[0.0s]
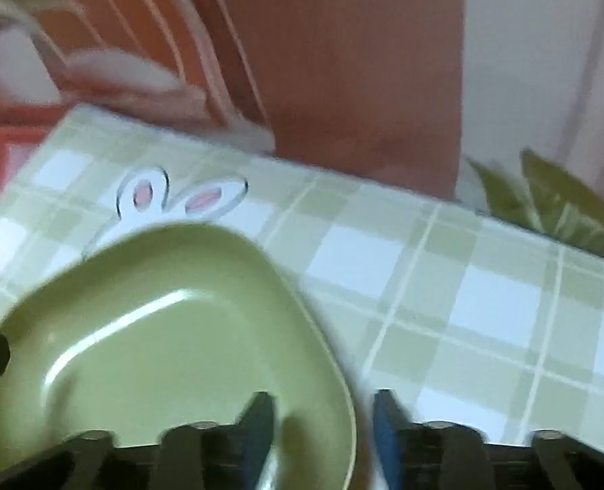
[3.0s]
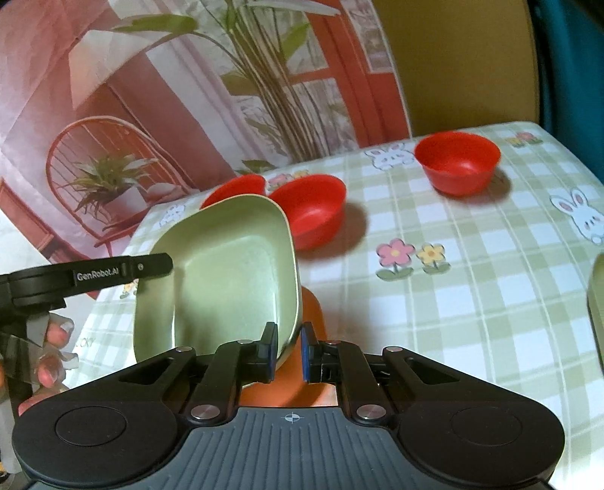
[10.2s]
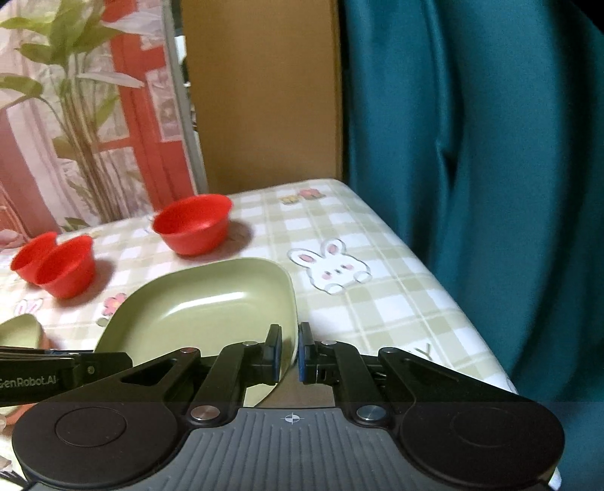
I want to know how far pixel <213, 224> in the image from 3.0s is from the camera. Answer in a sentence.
The distance between the lens and pixel <213, 224> in the image from 3.0s is 8.1 inches.
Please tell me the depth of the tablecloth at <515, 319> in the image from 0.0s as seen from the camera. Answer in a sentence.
The tablecloth at <515, 319> in the image from 0.0s sits 7.9 inches from the camera.
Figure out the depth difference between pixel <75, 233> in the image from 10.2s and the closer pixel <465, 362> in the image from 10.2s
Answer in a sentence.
Seen from the camera, pixel <75, 233> in the image from 10.2s lies further off than pixel <465, 362> in the image from 10.2s by about 11.5 inches.
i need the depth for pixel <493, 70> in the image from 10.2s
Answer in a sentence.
Pixel <493, 70> in the image from 10.2s lies at roughly 6.4 inches from the camera.
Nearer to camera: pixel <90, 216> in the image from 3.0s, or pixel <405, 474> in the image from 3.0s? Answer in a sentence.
Of pixel <90, 216> in the image from 3.0s and pixel <405, 474> in the image from 3.0s, the lower depth value goes to pixel <405, 474> in the image from 3.0s.
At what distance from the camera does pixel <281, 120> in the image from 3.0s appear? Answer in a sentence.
The distance from the camera to pixel <281, 120> in the image from 3.0s is 19.9 inches.
